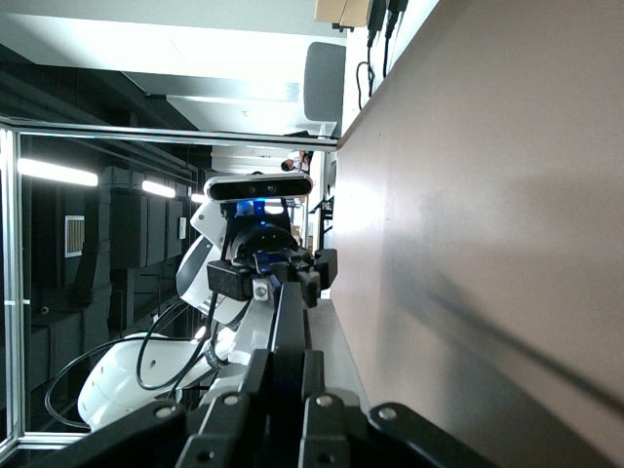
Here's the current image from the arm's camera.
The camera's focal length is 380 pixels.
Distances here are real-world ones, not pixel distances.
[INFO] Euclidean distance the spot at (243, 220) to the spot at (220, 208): 2.8 cm
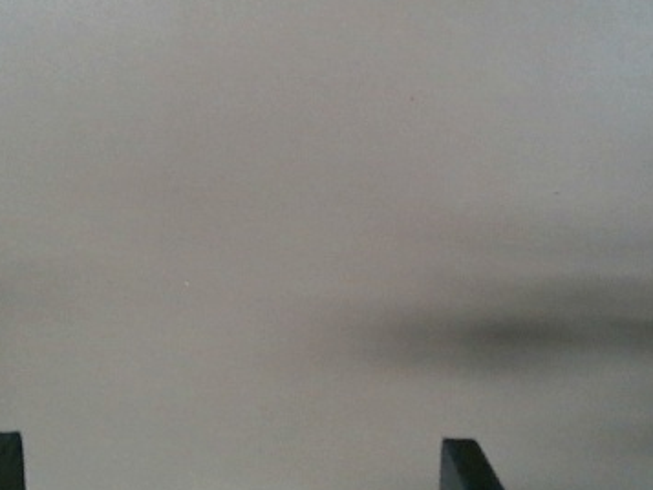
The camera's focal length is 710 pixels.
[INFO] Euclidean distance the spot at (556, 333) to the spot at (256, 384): 23.8 cm
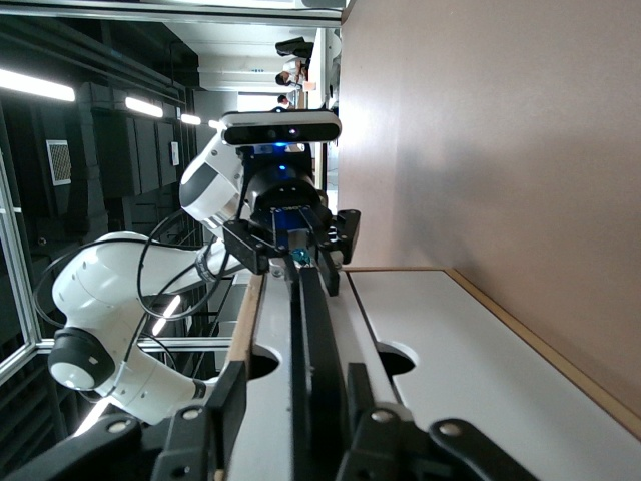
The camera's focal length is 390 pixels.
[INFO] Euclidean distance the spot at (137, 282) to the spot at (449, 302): 40.8 cm
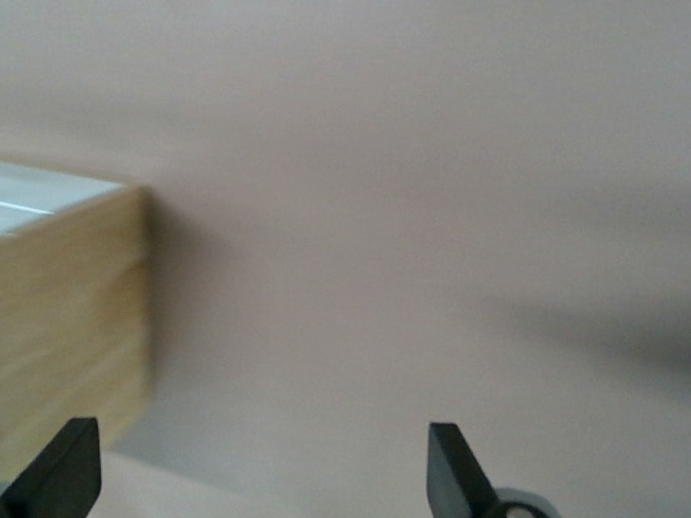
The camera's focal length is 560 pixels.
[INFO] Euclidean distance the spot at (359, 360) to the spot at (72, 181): 31.6 cm
